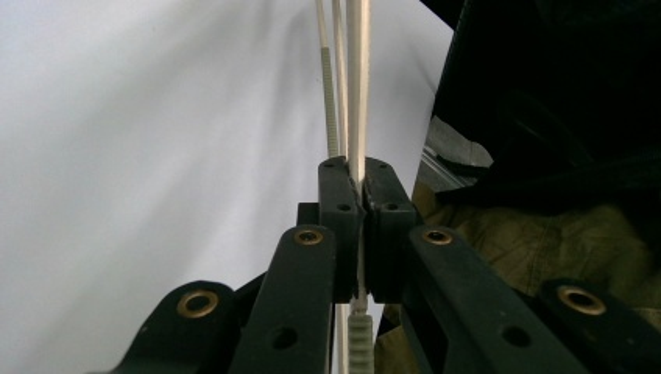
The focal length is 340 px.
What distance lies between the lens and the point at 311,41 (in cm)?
31.3

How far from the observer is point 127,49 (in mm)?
210

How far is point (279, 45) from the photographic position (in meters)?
0.29

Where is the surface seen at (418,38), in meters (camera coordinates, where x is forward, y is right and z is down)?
(0.435, 0.116, -0.192)

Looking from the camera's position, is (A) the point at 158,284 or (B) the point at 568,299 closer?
(B) the point at 568,299

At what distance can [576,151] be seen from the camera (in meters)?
0.39

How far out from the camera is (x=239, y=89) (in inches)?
9.57

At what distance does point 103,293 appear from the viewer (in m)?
0.15

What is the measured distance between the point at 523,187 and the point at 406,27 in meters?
0.24

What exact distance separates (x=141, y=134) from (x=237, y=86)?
7.9 cm

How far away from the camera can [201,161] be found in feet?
0.67

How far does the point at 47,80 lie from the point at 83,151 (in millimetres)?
45

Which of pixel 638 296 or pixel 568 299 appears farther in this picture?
pixel 638 296

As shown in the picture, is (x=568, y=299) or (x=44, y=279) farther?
(x=44, y=279)

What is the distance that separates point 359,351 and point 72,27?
0.774ft

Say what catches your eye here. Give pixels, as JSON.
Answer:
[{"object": "hanger", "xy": [359, 77]}]

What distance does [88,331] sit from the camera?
0.467 feet

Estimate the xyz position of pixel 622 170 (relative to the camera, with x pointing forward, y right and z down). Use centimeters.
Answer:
(29.3, 25.7, -1.4)
